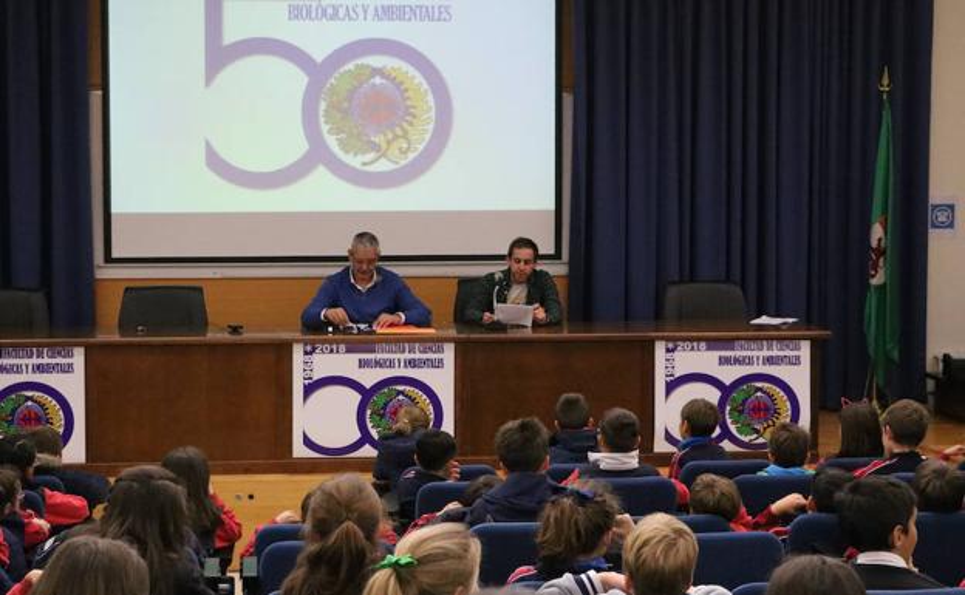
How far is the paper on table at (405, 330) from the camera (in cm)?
769.5
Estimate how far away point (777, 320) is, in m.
7.941
